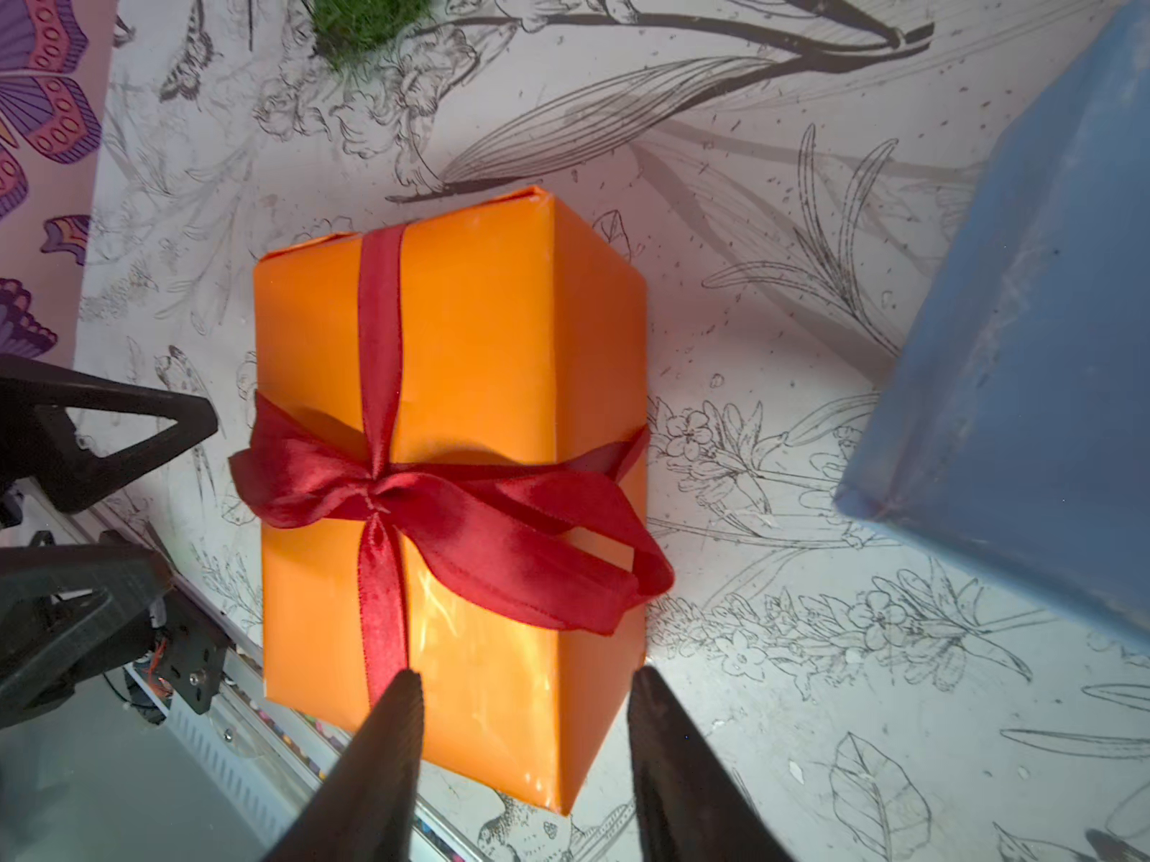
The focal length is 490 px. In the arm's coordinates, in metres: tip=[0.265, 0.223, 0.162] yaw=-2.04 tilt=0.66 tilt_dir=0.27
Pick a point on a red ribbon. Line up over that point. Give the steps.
Red ribbon: pixel (484, 518)
Spot straight below the gripper: (604, 616)
Offset right in the image ≈ -0.032 m
Offset up in the image ≈ 0.025 m
Image right, in the arm's axes = (cos(yaw), sin(yaw)) = (cos(-2.04), sin(-2.04)) = (-0.452, -0.892)
Image up, in the arm's axes = (-sin(yaw), cos(yaw)) = (0.892, -0.452)
Move = offset right × image right + offset up × image up = -0.032 × (-0.452, -0.892) + 0.025 × (0.892, -0.452) = (0.037, 0.017) m
New position = tip + move = (0.265, 0.223) + (0.037, 0.017) = (0.302, 0.240) m
Length of the move = √(0.037² + 0.017²) = 0.041 m
Lined up before the move (within 0.02 m)? 0.041 ≥ 0.02, so no
